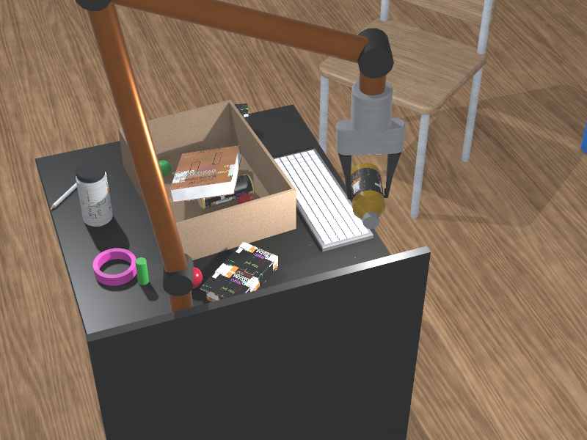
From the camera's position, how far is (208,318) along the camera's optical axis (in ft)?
6.556

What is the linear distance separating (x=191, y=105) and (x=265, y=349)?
77.67 inches

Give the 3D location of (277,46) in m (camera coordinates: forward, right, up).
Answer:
(4.259, -0.067, 0.739)

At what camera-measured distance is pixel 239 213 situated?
2.267 metres

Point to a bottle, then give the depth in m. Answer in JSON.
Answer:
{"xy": [367, 194], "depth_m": 1.851}

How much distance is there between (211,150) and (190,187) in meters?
0.210

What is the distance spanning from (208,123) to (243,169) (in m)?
0.155

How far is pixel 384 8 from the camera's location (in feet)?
11.449

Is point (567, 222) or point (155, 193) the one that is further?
point (567, 222)

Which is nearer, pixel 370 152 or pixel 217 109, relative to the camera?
pixel 370 152

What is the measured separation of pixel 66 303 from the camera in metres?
3.121

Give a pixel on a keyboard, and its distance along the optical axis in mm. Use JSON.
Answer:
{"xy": [322, 201], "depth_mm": 2429}

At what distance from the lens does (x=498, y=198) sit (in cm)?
351.3

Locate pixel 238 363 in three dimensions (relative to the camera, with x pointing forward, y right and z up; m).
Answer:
(2.120, -0.117, -0.304)

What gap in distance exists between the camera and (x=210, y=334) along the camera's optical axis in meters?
2.030

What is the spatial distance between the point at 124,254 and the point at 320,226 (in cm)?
46.0

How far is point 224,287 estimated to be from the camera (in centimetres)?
218.0

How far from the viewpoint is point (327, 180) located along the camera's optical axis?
8.163 feet
